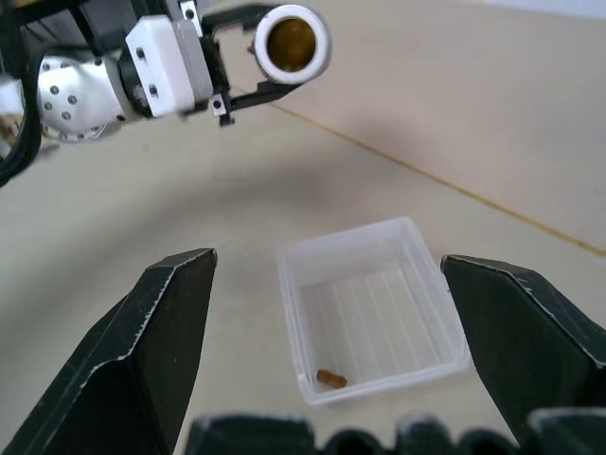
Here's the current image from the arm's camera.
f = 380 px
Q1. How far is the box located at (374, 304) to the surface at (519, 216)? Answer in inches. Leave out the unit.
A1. 5.7

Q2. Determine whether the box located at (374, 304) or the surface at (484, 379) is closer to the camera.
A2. surface at (484, 379)

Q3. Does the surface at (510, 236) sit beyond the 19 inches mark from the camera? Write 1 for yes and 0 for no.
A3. 0

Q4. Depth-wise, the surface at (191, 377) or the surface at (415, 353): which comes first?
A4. surface at (191, 377)

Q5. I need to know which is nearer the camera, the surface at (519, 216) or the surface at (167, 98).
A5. surface at (167, 98)

